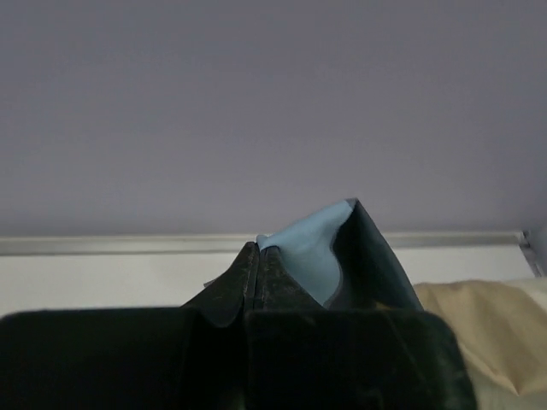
### Which is farther from the spot the photo was taken from, the surface at x=61, y=50 or the surface at x=97, y=191?
A. the surface at x=61, y=50
B. the surface at x=97, y=191
B

### Could you check if the surface at x=374, y=165 is closer to the camera than 0.23 m?
A. Yes
B. No
B

### Give me the depth of the surface at x=447, y=246.
A. 0.484 m
B. 0.694 m
C. 0.996 m
D. 0.337 m
B

### does the surface at x=114, y=30 sit further than 0.6 m away from the lens
A. Yes
B. No
B

